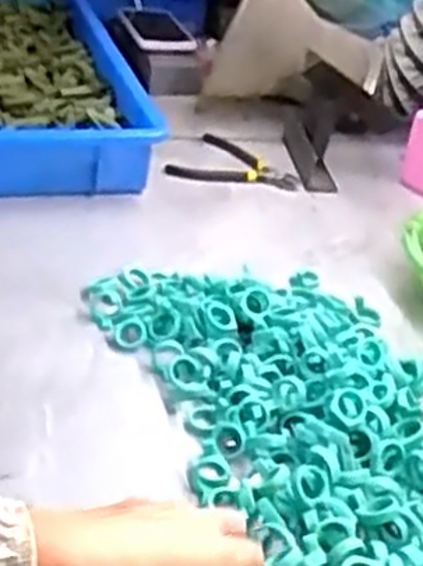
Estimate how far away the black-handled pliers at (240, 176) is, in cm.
110.1
